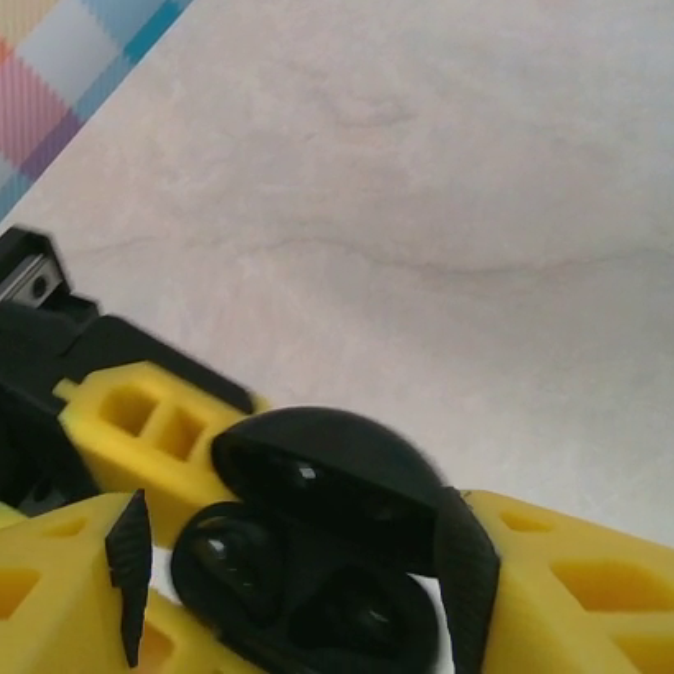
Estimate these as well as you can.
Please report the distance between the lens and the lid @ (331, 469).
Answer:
Approximately 10.6cm
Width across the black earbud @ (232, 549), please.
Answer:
Approximately 1.1cm
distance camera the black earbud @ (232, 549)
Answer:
Approximately 10.8cm
